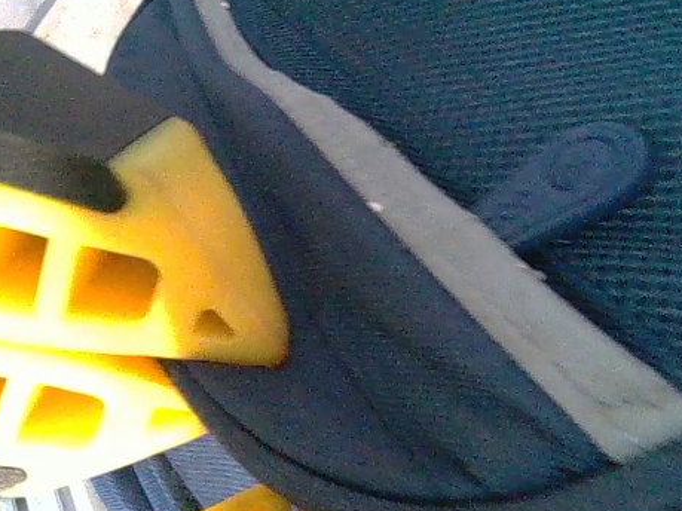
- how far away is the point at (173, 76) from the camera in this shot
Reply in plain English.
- From where the picture was taken, the point at (173, 76) is about 4.9 inches away.
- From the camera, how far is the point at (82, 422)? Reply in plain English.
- Looking through the camera, the point at (82, 422) is about 3.2 inches away.
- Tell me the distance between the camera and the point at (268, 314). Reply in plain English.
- From the viewpoint of this photo, the point at (268, 314) is 3.2 inches away.
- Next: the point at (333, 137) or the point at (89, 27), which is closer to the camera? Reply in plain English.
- Weighing the point at (333, 137) against the point at (89, 27) for camera distance, the nearer is the point at (333, 137).
